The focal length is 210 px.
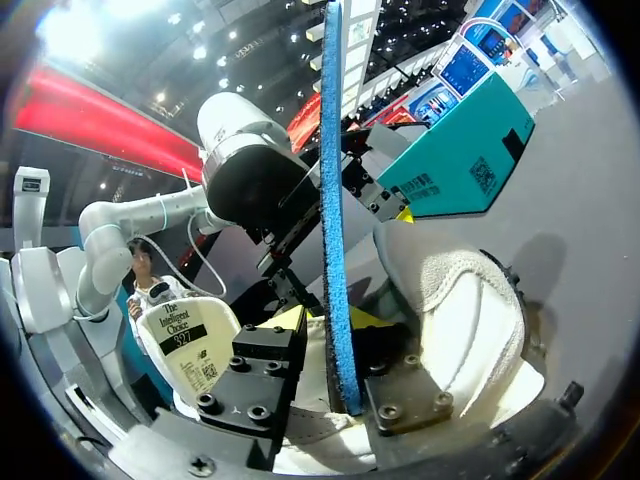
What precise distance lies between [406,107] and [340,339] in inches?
312.51

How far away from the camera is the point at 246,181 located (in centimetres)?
14.1

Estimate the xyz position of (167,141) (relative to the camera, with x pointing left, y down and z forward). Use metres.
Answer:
(4.169, -2.357, 4.138)

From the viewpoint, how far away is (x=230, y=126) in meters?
0.201

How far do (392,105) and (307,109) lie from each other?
3006mm

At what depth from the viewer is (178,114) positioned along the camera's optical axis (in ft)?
12.978

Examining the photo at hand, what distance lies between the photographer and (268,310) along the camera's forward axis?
2.531 m

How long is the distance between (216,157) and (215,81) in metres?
6.009

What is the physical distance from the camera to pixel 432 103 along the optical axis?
567.1 cm

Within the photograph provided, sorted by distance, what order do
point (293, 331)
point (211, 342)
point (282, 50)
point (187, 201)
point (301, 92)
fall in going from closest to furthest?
point (293, 331) < point (211, 342) < point (187, 201) < point (282, 50) < point (301, 92)

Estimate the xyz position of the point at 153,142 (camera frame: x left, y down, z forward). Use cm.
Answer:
(438.0, -224.8, 377.3)

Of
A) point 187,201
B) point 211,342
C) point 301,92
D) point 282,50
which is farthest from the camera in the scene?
point 301,92

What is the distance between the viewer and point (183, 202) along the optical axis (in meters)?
0.545

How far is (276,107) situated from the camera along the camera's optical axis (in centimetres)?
596.7

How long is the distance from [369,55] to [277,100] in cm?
371.5

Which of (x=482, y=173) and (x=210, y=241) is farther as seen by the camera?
(x=210, y=241)

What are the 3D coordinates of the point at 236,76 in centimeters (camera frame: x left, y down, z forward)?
(233.8, -408.5, 419.7)

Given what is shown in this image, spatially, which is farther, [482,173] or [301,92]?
[301,92]

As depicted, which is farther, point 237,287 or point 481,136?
point 237,287

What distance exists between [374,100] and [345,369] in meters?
8.283

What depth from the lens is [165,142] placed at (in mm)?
4091

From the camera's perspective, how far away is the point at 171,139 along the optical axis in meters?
4.200

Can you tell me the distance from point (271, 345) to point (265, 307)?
2745 mm
